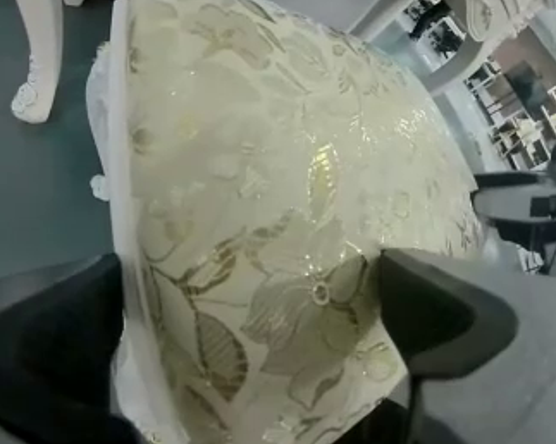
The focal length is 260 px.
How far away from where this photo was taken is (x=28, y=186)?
1.128 feet

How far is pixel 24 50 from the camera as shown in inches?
13.14

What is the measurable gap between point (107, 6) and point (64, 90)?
33.0 cm

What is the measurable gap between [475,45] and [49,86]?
96.4cm

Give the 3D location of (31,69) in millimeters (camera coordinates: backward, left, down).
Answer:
(-264, 399, -213)

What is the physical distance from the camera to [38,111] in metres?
0.33

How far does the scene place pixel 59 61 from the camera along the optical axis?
280 millimetres

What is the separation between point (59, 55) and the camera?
0.27 m

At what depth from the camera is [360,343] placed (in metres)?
0.12

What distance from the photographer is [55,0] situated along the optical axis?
0.18 meters

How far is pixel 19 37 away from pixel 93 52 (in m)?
0.19

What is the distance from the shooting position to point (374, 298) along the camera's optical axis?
0.383 ft

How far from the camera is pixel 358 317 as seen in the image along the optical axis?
0.382 ft

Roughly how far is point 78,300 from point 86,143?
0.50 metres

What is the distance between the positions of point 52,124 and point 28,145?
6.4cm

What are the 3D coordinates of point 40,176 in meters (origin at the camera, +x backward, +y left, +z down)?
(-0.358, 0.419, -0.051)

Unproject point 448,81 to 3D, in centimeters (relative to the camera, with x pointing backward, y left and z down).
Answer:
(-59.9, -49.6, -35.9)
